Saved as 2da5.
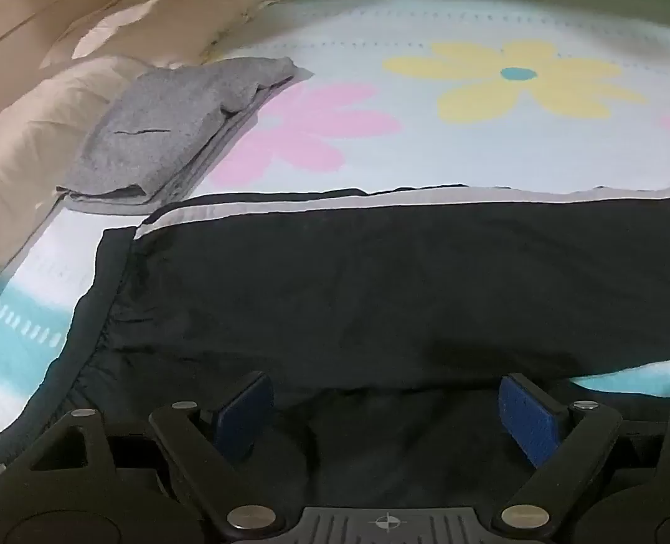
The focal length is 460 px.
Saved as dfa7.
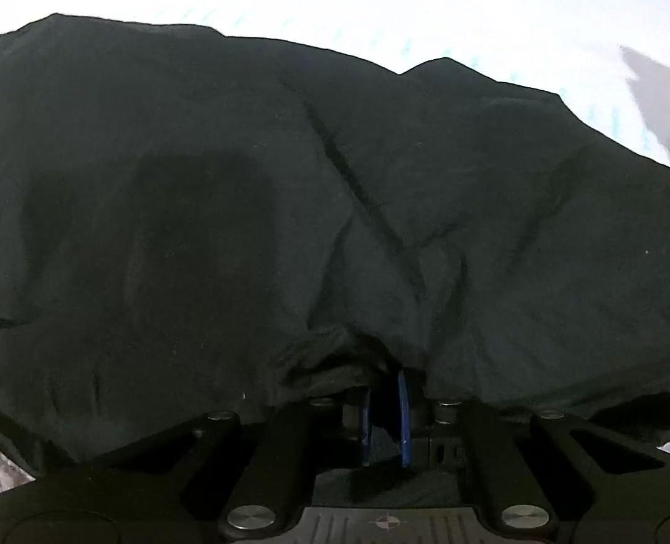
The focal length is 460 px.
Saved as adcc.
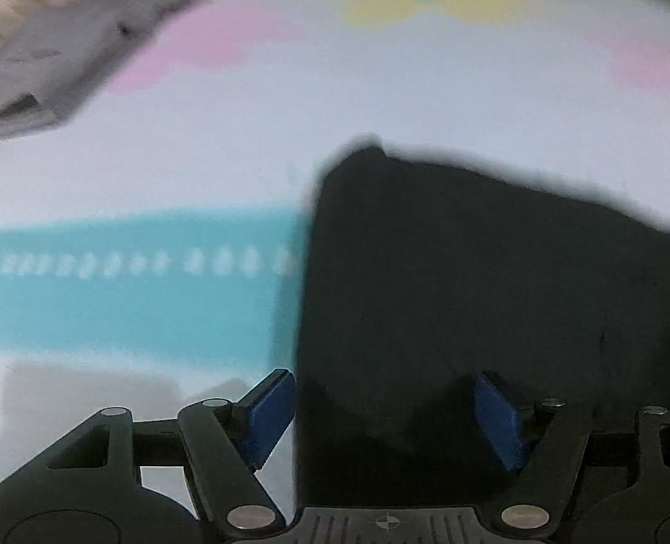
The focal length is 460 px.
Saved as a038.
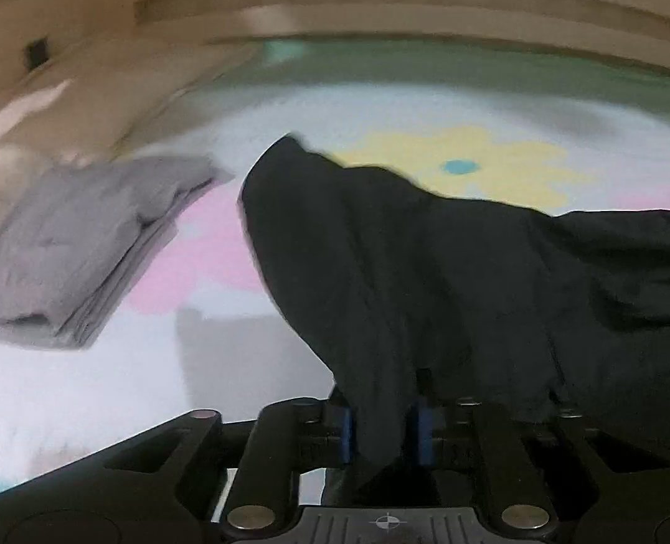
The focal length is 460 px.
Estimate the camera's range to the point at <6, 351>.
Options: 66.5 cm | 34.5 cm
34.5 cm
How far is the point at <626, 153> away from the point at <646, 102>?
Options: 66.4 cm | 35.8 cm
35.8 cm
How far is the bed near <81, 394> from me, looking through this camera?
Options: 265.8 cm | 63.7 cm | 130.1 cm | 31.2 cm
31.2 cm
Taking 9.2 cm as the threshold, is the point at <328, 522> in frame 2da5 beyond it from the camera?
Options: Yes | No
No
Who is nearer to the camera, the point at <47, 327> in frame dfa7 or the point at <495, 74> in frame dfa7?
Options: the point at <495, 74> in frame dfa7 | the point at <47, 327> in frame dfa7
the point at <47, 327> in frame dfa7
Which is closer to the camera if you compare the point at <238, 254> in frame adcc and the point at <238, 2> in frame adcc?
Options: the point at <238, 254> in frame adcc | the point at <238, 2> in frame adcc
the point at <238, 254> in frame adcc
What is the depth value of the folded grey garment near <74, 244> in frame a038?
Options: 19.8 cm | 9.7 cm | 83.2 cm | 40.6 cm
40.6 cm
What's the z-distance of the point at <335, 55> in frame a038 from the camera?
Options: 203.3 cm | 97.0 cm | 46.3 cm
97.0 cm
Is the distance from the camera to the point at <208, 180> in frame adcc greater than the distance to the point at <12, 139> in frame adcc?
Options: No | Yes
No
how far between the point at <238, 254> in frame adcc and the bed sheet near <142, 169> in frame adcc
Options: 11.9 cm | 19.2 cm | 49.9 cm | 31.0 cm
11.9 cm
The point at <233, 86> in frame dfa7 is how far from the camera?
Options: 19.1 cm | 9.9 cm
19.1 cm
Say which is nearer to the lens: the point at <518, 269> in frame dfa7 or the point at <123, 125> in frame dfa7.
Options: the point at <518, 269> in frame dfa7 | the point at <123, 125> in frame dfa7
the point at <518, 269> in frame dfa7
